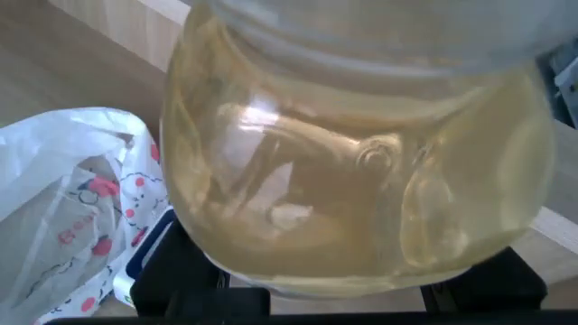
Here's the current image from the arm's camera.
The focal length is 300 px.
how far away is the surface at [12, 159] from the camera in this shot 37.5 centimetres
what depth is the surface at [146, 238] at 35.8 centimetres
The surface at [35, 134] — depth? 38.2 centimetres
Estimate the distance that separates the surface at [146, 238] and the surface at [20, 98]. 38.3 centimetres
